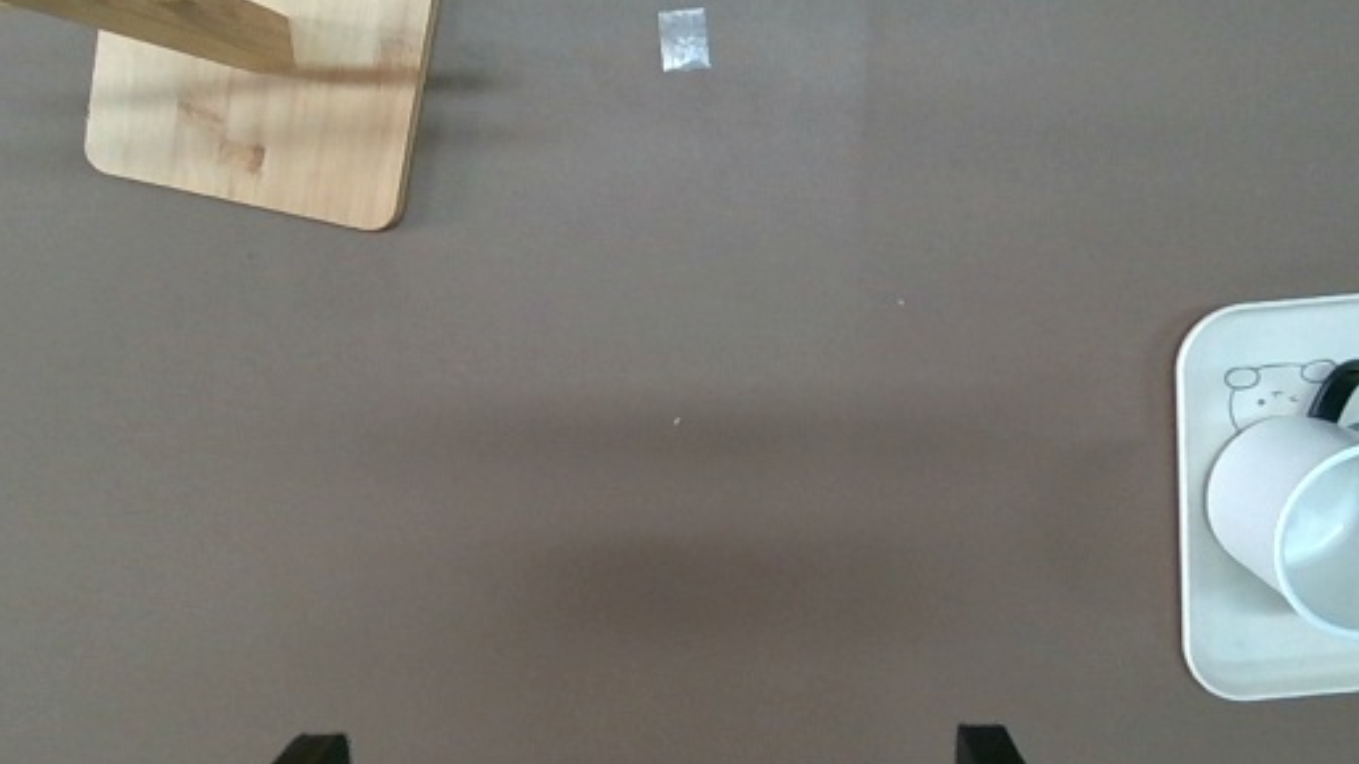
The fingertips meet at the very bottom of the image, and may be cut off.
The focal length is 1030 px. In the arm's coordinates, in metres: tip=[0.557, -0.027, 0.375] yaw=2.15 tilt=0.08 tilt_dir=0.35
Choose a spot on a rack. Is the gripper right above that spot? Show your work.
Rack: at (271, 35)
Spot straight below the gripper: (718, 365)
Gap right in the picture ≈ -0.209 m
Gap up in the picture ≈ 0.167 m
Picture right, in the arm's axes = (cos(yaw), sin(yaw)) = (cos(2.15), sin(2.15)) = (-0.547, 0.837)
Picture up, in the arm's axes = (-sin(yaw), cos(yaw)) = (-0.837, -0.547)
Move = gap right · picture right + gap up · picture up = -0.209 · (-0.547, 0.837) + 0.167 · (-0.837, -0.547) = (-0.025, -0.266) m
Goal = tip + move = (0.557, -0.027) + (-0.025, -0.266) = (0.532, -0.293) m
Distance to move = √((-0.025)² + (-0.266)²) = 0.267 m
Lined up (within 0.02 m)? 0.267 ≥ 0.02, so no
